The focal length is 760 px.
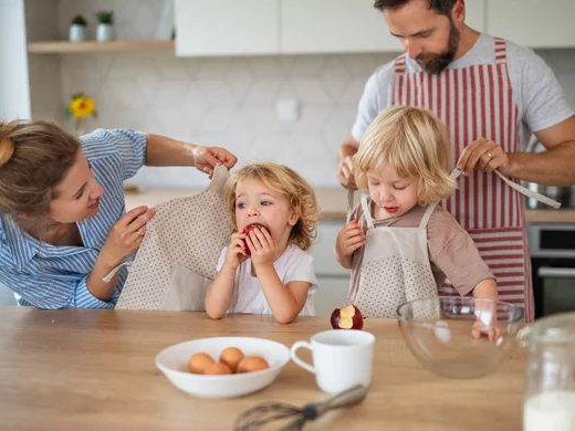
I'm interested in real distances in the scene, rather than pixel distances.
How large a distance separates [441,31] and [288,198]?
59 centimetres

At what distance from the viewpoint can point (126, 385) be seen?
116 centimetres

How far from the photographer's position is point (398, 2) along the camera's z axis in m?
1.83

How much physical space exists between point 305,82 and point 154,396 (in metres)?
2.45

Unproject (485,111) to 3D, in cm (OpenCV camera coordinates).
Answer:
(52, -27, 198)

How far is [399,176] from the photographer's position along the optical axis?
170cm

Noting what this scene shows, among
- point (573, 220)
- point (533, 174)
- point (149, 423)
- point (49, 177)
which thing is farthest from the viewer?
point (573, 220)

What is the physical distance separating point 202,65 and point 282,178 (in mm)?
1923

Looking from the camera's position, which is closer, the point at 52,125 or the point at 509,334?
the point at 509,334

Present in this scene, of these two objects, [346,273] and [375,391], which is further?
[346,273]

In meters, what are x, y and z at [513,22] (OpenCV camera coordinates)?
(0.84, -0.72, 2.82)

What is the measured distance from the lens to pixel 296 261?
1698mm

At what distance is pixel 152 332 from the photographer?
1.42 metres

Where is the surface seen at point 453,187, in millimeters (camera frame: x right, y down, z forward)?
(376, -64, 1708)

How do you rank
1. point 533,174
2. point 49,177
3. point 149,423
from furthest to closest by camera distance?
1. point 533,174
2. point 49,177
3. point 149,423

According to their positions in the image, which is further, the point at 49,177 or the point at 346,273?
the point at 346,273

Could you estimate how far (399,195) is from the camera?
5.63 feet

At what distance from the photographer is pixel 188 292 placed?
1.70m

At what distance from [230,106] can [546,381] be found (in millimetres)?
2749

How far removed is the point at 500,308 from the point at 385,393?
0.76 feet

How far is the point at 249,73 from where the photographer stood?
344cm

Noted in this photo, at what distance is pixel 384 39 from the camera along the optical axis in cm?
293

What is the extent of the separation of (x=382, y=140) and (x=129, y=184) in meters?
2.15
